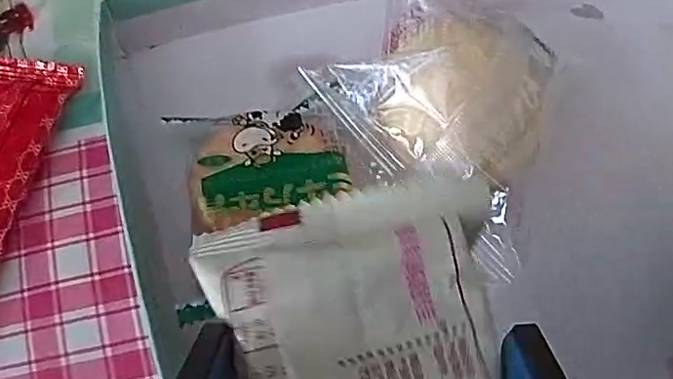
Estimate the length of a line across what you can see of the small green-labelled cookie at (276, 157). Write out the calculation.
Physical span ≈ 4.7 cm
Edge pixels: (189, 185), (333, 140)
Span in pixels = √((333 − 189)² + (185 − 140)²) = 151 px
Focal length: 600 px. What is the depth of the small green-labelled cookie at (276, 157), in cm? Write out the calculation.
Distance from the camera = focal length × physical span ÷ span in pixels = 600 × 4.7 ÷ 151 = 18.7 cm
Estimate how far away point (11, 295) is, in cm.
17.3
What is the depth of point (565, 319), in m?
0.187
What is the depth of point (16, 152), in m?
0.188
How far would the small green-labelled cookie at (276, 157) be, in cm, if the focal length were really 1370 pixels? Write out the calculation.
Distance from the camera = focal length × physical span ÷ span in pixels = 1370 × 4.7 ÷ 151 = 42.6 cm
